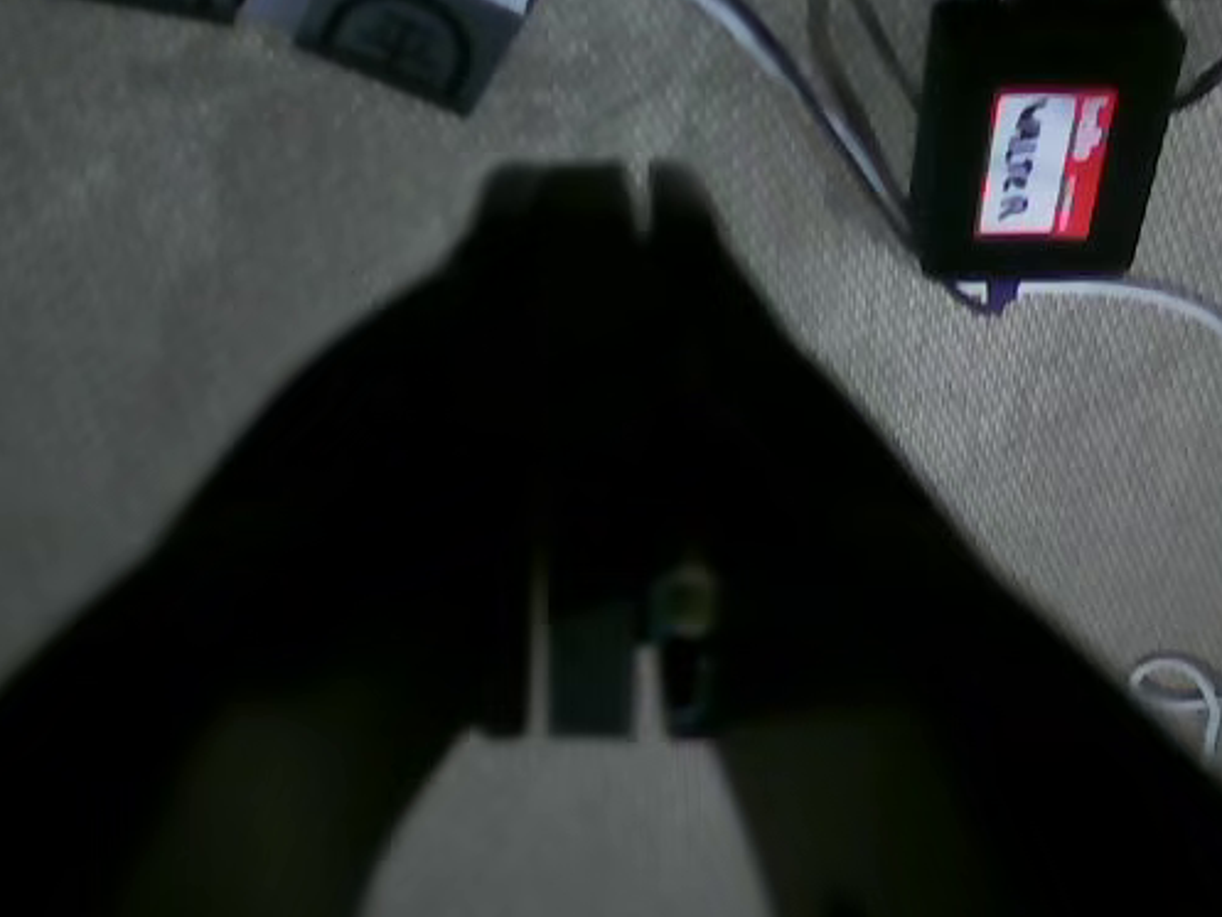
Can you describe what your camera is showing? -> My dark, blurry gripper fills the middle of the view above a greyish cloth surface, with a black box bearing a red and white label and some cords on the right, and part of a grey object with a dark circular marking at the top left.
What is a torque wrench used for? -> It is used to tighten bolts or nuts to a specific torque.
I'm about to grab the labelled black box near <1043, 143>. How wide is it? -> ~10.2 cm.
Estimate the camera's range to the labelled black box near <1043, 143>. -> ~57.6 cm.
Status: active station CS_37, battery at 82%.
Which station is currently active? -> CS_37
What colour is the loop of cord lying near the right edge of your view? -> The looped cord is white or pale grey.
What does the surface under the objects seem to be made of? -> Woven fabric
